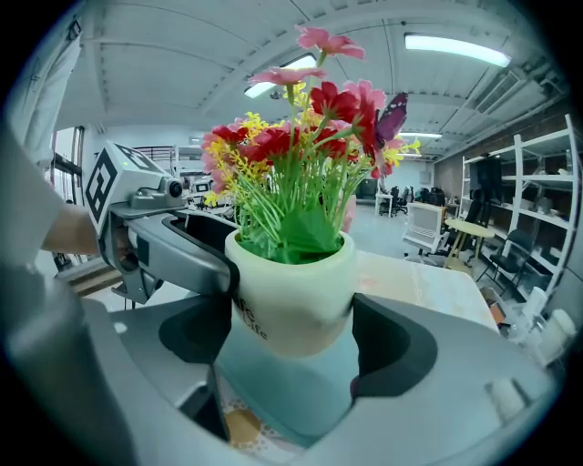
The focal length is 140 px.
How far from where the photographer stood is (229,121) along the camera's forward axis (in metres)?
2.86

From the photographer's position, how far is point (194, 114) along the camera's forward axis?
6.612 feet

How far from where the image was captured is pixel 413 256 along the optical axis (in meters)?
1.58

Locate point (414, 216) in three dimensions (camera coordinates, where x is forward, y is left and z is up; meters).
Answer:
(1.393, -1.501, 0.137)

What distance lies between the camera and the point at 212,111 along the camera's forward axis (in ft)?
7.30

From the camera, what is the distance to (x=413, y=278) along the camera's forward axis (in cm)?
27.2

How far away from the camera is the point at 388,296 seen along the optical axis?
0.24 m

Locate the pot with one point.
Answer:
(291, 291)

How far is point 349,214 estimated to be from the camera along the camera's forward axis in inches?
77.30

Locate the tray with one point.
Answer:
(283, 391)

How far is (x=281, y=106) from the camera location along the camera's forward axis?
8.045ft

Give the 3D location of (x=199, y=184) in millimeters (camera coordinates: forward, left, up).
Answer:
(2153, 1685, 775)
